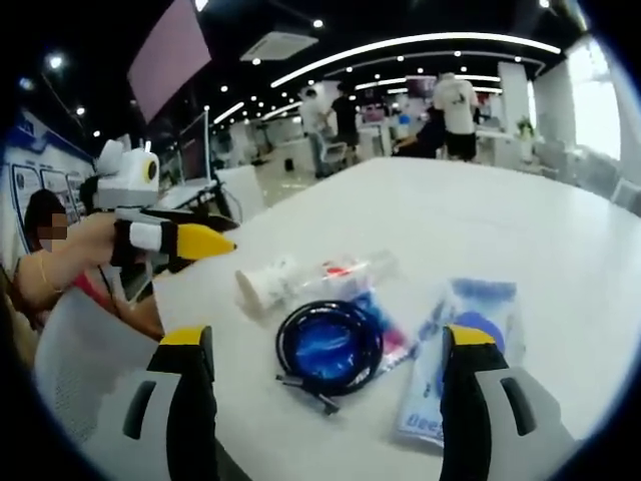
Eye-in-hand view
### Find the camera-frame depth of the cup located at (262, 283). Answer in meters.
0.264 metres

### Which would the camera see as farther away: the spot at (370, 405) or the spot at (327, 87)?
the spot at (327, 87)

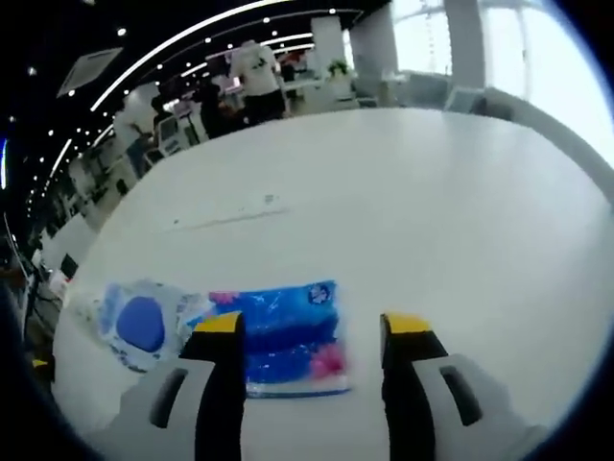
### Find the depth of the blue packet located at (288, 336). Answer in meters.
0.140 metres

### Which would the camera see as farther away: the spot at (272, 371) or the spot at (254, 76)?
the spot at (254, 76)

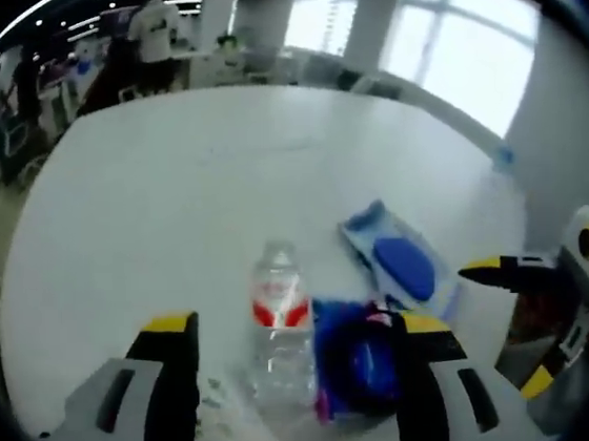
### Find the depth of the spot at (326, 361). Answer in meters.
0.162 metres

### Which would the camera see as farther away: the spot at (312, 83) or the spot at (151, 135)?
the spot at (312, 83)

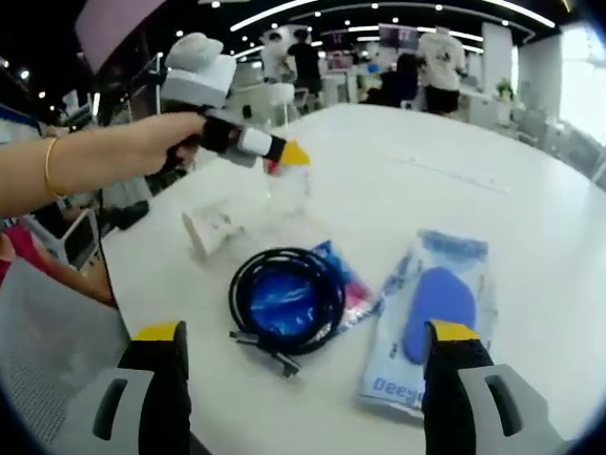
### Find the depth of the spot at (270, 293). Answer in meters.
0.208 metres

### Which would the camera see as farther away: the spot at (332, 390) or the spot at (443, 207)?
the spot at (443, 207)

